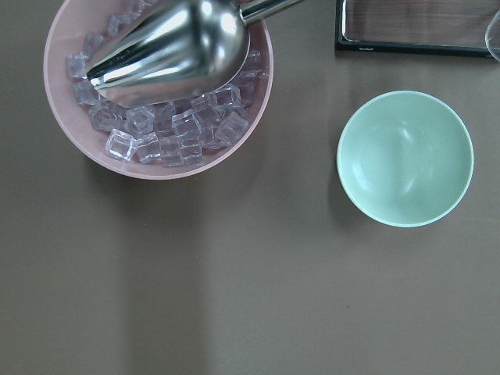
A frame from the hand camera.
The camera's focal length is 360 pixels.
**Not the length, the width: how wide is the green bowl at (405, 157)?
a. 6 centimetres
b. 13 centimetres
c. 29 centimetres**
b.

